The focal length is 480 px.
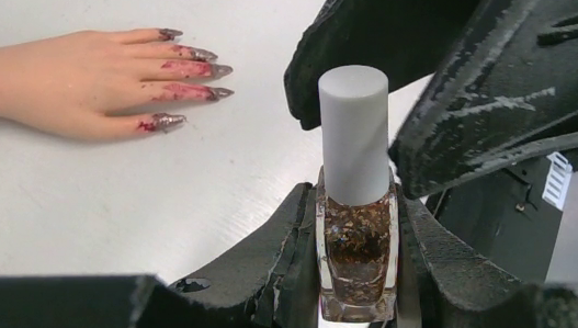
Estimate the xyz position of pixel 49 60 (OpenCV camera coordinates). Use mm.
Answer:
(-174, -77, 377)

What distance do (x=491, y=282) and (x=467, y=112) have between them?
29mm

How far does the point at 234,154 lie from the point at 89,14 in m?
0.181

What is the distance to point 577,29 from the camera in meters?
0.081

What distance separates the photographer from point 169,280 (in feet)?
1.258

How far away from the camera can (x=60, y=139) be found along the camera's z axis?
404 mm

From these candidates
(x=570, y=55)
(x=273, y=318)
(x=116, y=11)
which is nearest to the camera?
(x=273, y=318)

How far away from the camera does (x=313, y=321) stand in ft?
0.372

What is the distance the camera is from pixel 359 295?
0.121 meters

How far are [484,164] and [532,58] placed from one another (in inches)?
0.86

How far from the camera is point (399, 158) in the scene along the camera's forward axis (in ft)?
0.266

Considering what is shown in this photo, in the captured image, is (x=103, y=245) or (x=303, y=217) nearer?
(x=303, y=217)

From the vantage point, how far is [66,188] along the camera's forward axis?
15.45 inches

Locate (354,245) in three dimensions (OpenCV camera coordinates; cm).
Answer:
(1.6, 1.9, 11.3)

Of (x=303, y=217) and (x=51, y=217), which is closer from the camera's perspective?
(x=303, y=217)

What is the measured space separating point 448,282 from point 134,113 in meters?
0.380

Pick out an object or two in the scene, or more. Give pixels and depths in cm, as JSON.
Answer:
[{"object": "white cap", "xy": [354, 133], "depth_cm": 10.4}]

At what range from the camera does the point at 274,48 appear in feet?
1.580
